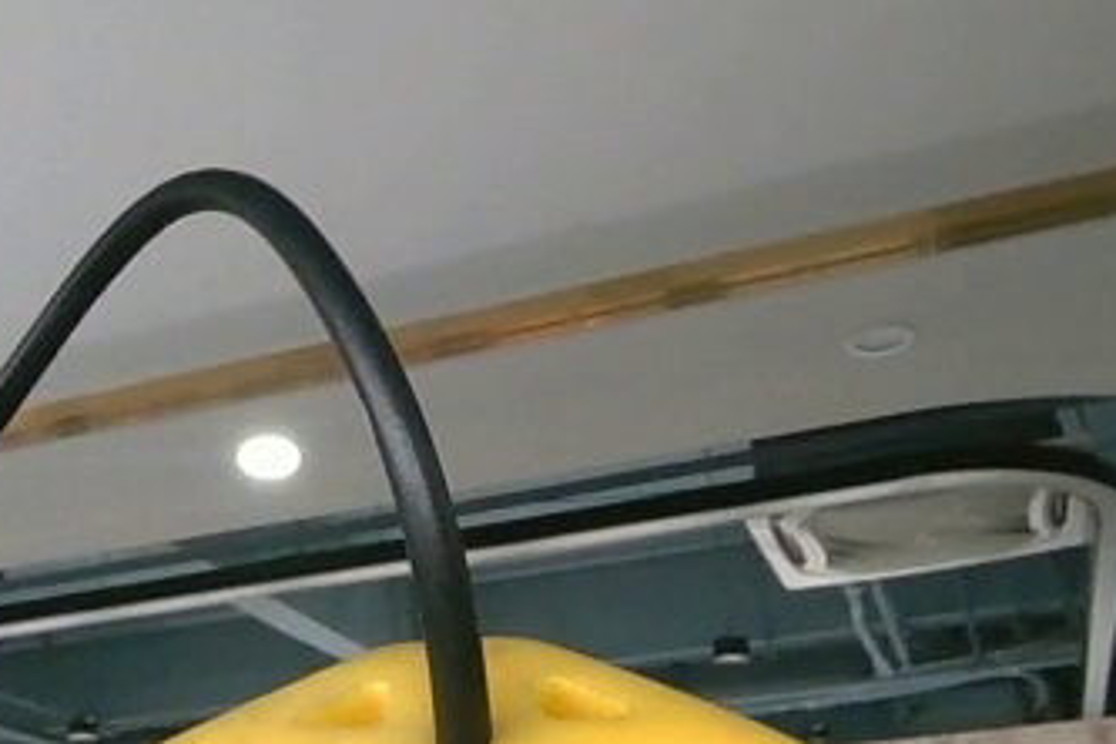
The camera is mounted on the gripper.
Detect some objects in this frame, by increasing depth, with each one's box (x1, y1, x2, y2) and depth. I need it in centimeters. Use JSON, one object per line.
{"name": "round ceiling light", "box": [845, 322, 918, 362], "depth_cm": 247.3}
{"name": "round ceiling light", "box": [235, 432, 302, 483], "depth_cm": 292.3}

